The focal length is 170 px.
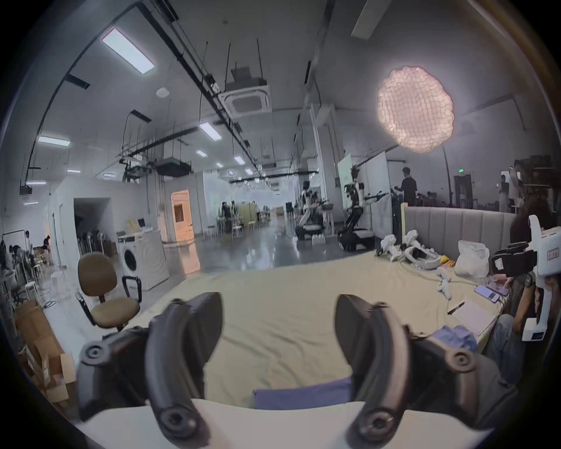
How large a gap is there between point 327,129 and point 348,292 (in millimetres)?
6768

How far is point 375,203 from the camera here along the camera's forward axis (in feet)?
10.74

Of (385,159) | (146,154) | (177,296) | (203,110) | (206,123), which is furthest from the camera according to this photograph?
(146,154)

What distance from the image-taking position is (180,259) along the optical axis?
11.786ft

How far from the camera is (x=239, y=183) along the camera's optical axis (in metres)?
7.47

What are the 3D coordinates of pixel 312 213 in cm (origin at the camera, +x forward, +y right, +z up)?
(457.5, 88.4, 31.6)

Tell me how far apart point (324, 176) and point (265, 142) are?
3918mm

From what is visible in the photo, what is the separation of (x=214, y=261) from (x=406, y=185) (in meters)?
5.21

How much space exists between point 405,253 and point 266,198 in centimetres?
689.9

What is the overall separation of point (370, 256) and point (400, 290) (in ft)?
1.83

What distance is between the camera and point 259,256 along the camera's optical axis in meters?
3.38

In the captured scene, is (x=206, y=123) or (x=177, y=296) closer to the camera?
(x=177, y=296)

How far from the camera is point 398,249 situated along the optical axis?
1.18 m

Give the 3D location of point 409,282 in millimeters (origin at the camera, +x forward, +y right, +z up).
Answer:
(691, 701, -312)

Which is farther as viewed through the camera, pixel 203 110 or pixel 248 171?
pixel 248 171

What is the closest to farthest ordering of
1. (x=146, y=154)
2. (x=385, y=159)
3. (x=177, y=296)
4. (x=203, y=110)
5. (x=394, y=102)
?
1. (x=177, y=296)
2. (x=394, y=102)
3. (x=385, y=159)
4. (x=203, y=110)
5. (x=146, y=154)

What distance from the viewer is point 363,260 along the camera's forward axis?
113.9cm

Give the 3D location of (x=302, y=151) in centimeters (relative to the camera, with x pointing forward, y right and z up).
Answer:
(749.4, 103.6, 356.8)

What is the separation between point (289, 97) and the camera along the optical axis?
5.01 meters

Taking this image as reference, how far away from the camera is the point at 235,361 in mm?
404

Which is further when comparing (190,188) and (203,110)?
(190,188)

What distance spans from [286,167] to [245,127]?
9.290 ft

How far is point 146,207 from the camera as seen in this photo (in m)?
5.75
